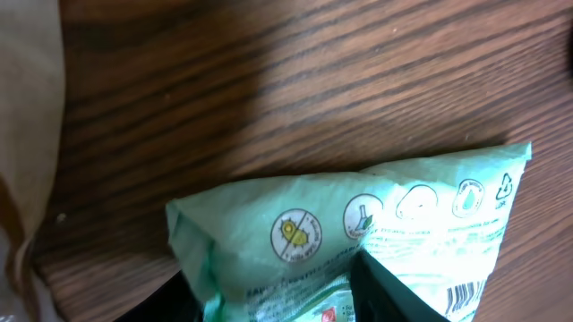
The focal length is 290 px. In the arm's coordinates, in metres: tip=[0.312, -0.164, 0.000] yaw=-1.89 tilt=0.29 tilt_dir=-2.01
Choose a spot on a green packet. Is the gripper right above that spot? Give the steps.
Green packet: pixel (269, 233)
Where the gripper would land: (284, 264)
Gap right in the picture: about -0.007 m
Gap up in the picture: about 0.023 m
Picture right, in the arm's axes = (cos(yaw), sin(yaw)) = (cos(-1.89), sin(-1.89)) = (-0.314, -0.949)
Picture up, in the arm's axes = (-sin(yaw), cos(yaw)) = (0.949, -0.314)
Move = gap right * picture right + gap up * picture up = -0.007 * (-0.314, -0.949) + 0.023 * (0.949, -0.314) = (0.024, -0.001) m
New position = tip + move = (0.312, -0.164) + (0.024, -0.001) = (0.336, -0.165) m
Distance to move = sqrt(0.024^2 + (-0.001)^2) = 0.024 m
Lined up (within 0.02 m)? 0.024 >= 0.02, so no
